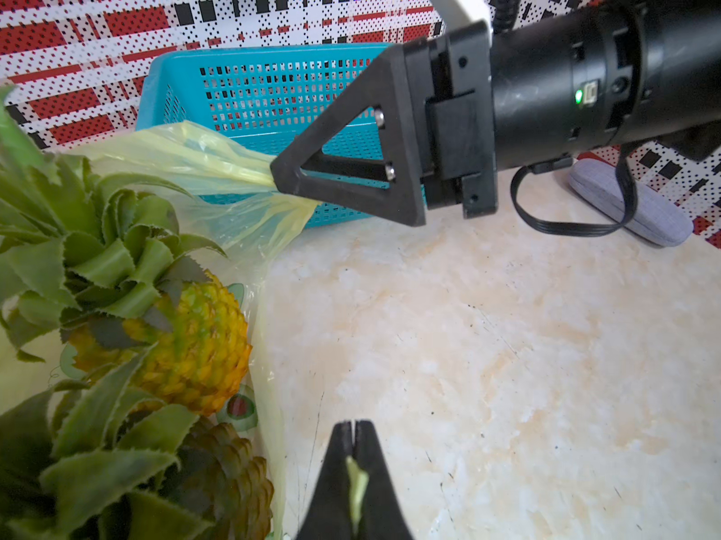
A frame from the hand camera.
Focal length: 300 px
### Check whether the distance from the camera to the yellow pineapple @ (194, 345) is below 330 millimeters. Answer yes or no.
yes

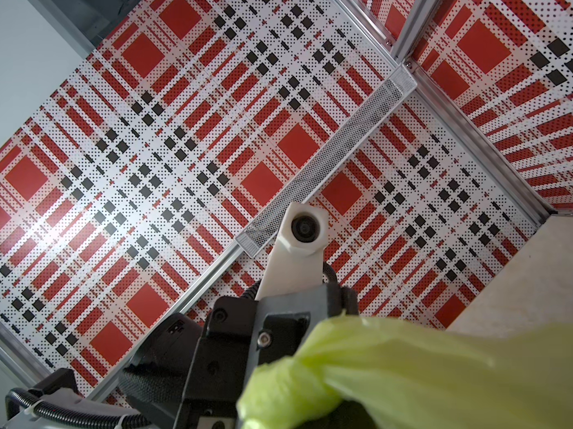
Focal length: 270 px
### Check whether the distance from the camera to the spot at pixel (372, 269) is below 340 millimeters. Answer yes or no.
no

